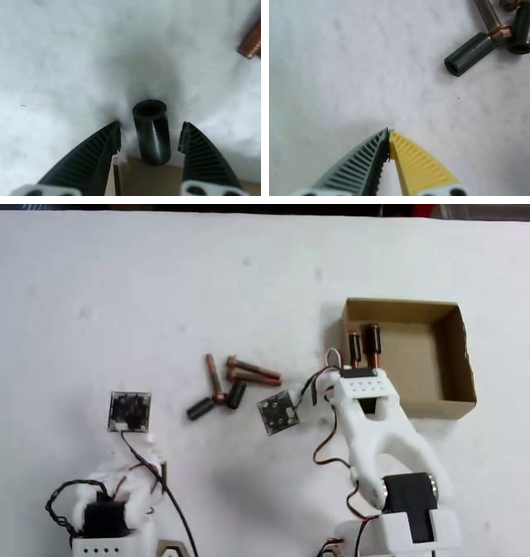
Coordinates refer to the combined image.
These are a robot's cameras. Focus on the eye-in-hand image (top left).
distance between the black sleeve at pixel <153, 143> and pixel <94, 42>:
6.9 cm
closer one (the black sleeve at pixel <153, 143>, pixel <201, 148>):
pixel <201, 148>
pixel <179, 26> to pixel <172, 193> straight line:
10.4 cm
